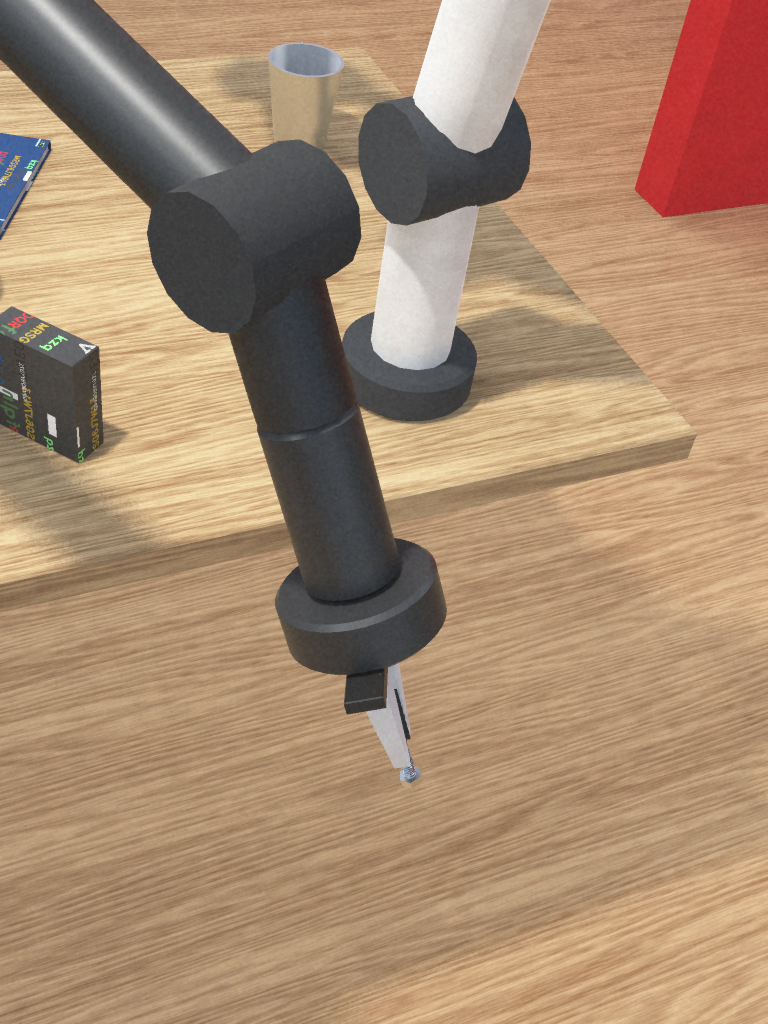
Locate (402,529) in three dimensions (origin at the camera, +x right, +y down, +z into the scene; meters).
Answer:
(0.030, 0.029, 2.008)

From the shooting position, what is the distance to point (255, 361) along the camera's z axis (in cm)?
44.8

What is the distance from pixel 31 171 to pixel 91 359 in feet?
1.205

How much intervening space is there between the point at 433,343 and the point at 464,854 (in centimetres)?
90.1

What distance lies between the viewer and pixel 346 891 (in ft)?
5.053

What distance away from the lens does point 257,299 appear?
16.45 inches

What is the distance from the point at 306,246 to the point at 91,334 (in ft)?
1.850

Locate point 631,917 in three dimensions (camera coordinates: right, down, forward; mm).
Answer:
(314, 515, 1563)

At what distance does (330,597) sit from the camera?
0.495m

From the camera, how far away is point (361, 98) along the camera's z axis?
4.234 feet

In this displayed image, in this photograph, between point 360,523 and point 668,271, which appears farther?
point 668,271

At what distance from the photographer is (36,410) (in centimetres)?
83.7

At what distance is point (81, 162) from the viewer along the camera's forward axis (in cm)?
113.1

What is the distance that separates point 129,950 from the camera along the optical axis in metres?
1.452

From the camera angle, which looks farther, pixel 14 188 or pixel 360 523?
pixel 14 188

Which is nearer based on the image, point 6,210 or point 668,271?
point 6,210

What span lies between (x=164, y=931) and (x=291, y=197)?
1237 millimetres

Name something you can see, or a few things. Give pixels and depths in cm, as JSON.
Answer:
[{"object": "cup", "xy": [303, 94], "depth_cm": 113.6}]
